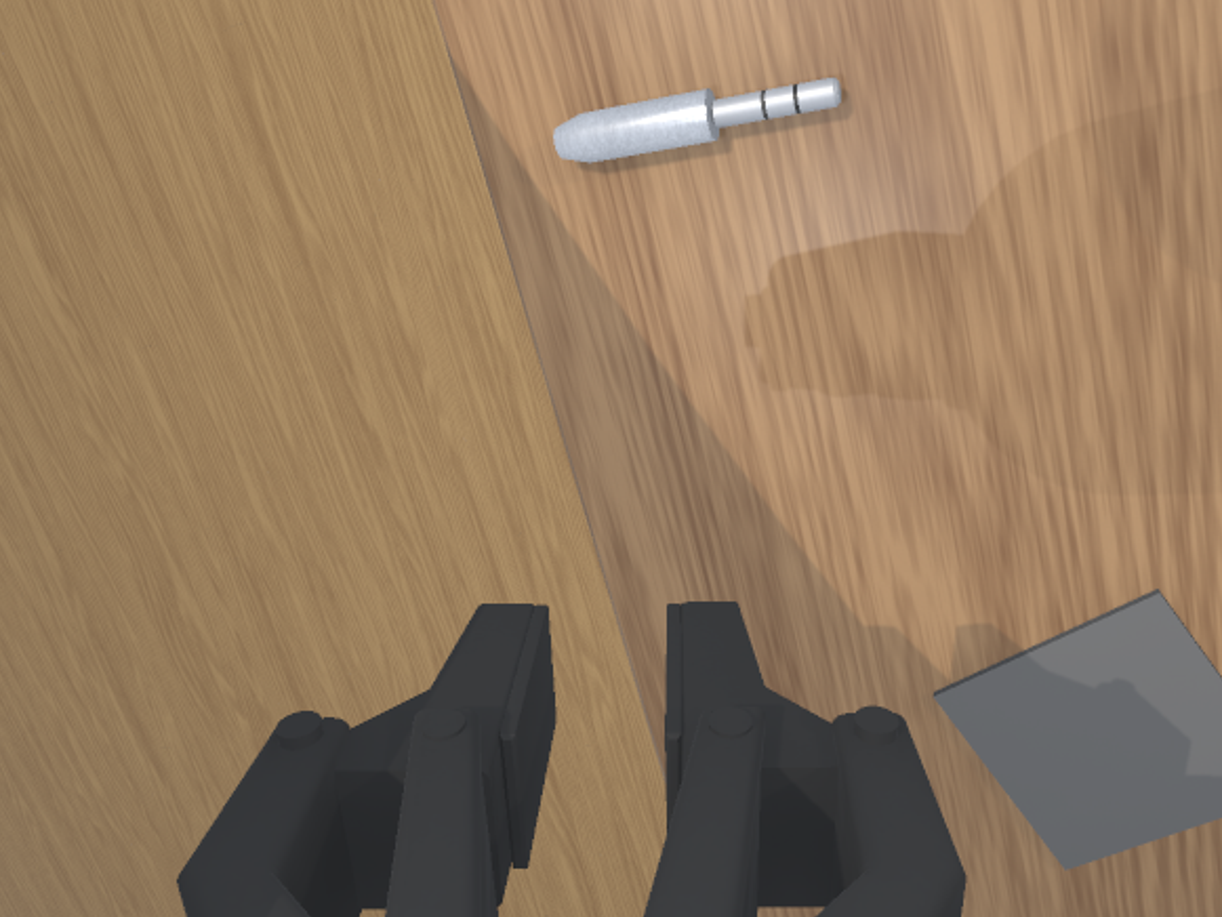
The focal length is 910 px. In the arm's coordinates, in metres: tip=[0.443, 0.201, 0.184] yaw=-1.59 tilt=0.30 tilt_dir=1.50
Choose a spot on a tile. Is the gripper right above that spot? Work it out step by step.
Tile: at (1115, 735)
Spot straight below the gripper: (785, 399)
Offset right in the image ≈ 0.092 m
Offset up in the image ≈ -0.085 m
Image right, in the arm's axes = (cos(yaw), sin(yaw)) = (cos(-1.59), sin(-1.59)) = (-0.019, -1.000)
Image up, in the arm's axes = (-sin(yaw), cos(yaw)) = (1.000, -0.019)
Move = offset right × image right + offset up × image up = 0.092 × (-0.019, -1.000) + (-0.085) × (1.000, -0.019) = (-0.087, -0.090) m
Target = tip + move = (0.443, 0.201) + (-0.087, -0.090) = (0.356, 0.111) m
Length of the move = √((-0.087)² + (-0.090)²) = 0.125 m
Lined up (within 0.02 m)? 0.125 ≥ 0.02, so no
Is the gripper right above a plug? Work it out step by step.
Plug: at (682, 120)
Spot straight below the gripper: (785, 399)
Offset right in the image ≈ -0.024 m
Offset up in the image ≈ 0.070 m
Image right, in the arm's axes = (cos(yaw), sin(yaw)) = (cos(-1.59), sin(-1.59)) = (-0.019, -1.000)
Image up, in the arm's axes = (-sin(yaw), cos(yaw)) = (1.000, -0.019)
Move = offset right × image right + offset up × image up = -0.024 × (-0.019, -1.000) + 0.070 × (1.000, -0.019) = (0.070, 0.023) m
Target = tip + move = (0.443, 0.201) + (0.070, 0.023) = (0.513, 0.224) m
Length of the move = √(0.070² + 0.023²) = 0.074 m
Lined up (within 0.02 m)? 0.074 ≥ 0.02, so no
